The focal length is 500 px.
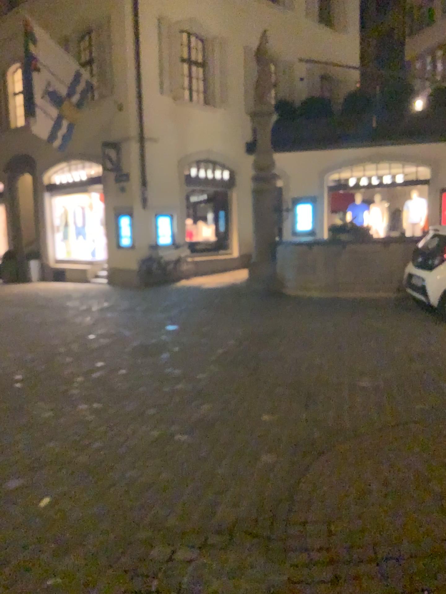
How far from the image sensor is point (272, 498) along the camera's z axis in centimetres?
281

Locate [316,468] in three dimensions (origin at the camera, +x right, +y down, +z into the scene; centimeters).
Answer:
(58, 111, 312)

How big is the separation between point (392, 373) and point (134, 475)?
2887mm

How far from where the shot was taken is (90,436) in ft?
12.0

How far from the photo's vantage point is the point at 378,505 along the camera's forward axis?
2.69 metres

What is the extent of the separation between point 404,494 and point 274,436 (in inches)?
41.3

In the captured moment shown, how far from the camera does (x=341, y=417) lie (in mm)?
3906

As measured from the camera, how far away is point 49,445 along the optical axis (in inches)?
139

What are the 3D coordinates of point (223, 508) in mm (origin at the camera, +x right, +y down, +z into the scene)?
(5, 1184, 2729)

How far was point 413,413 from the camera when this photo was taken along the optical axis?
12.9ft

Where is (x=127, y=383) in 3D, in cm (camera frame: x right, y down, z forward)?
(-91, 89, 482)

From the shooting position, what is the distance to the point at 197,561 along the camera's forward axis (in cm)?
232

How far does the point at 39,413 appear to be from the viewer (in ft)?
13.6

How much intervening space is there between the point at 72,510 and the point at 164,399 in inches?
67.0

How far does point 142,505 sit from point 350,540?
1.12 m

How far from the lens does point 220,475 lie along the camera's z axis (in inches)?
121
